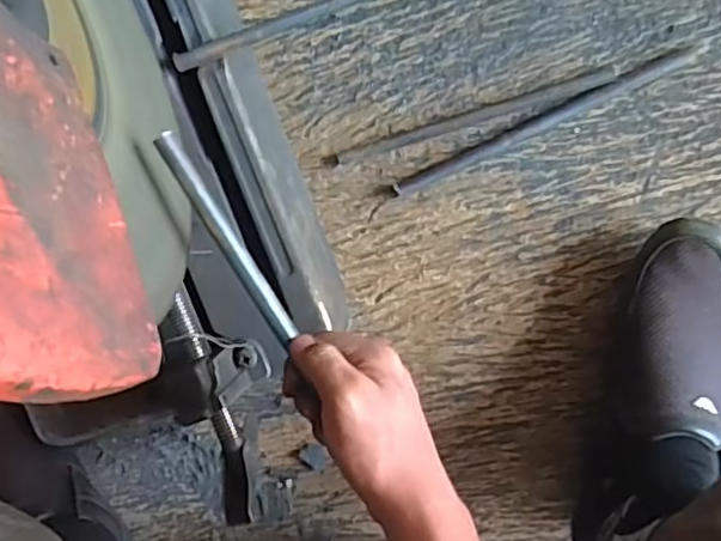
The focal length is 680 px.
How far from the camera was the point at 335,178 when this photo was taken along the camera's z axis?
0.557 meters

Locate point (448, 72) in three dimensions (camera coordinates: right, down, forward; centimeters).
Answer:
(7.0, -15.6, 53.4)

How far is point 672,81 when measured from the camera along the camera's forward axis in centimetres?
51.1

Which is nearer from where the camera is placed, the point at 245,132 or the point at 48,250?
the point at 48,250

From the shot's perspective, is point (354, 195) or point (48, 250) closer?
point (48, 250)

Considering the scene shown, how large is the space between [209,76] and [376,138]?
13.8 centimetres

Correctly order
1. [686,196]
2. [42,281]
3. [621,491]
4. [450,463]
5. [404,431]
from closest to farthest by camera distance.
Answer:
1. [42,281]
2. [404,431]
3. [621,491]
4. [686,196]
5. [450,463]

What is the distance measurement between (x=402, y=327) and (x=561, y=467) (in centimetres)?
17.9

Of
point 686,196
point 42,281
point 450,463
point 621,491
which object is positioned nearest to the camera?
point 42,281

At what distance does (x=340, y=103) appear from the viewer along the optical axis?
54.9 centimetres

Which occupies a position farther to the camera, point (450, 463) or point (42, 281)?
point (450, 463)

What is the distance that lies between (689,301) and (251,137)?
0.337 m

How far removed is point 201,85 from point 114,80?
11.5 cm

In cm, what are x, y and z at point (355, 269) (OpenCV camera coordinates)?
(-0.4, 0.0, 56.5)

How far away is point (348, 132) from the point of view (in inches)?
21.68

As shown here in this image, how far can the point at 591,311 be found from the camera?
0.545 metres

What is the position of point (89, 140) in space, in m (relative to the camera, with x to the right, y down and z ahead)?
(-0.108, -0.052, 0.274)

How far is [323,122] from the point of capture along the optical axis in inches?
21.72

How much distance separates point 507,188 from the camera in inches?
21.28

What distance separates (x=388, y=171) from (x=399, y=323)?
125mm

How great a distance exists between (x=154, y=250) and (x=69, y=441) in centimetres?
26.0

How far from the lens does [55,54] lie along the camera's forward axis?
10.73 inches

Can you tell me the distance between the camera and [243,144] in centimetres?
49.3
